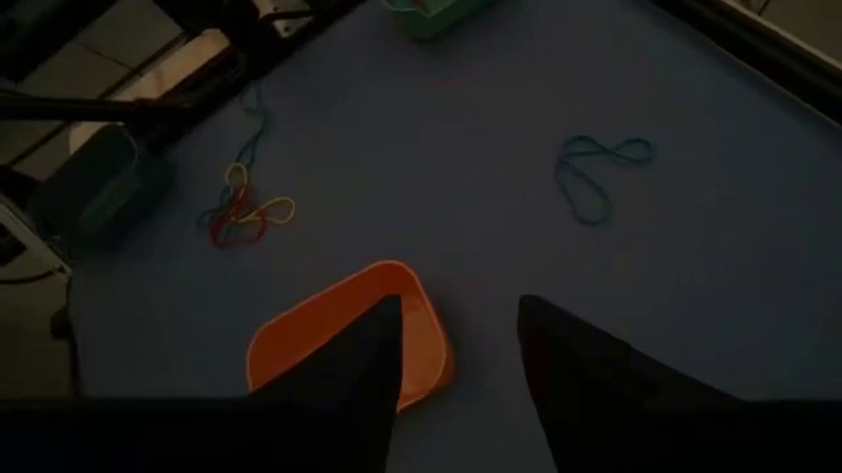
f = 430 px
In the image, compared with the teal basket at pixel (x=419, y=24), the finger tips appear lower.
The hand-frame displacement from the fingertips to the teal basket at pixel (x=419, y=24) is 19 mm to the left, 114 mm up and 422 mm forward.
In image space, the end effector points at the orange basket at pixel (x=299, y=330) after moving down.
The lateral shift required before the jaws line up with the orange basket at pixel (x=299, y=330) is 118 mm to the left.
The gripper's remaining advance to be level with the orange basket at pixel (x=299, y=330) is 215 mm.
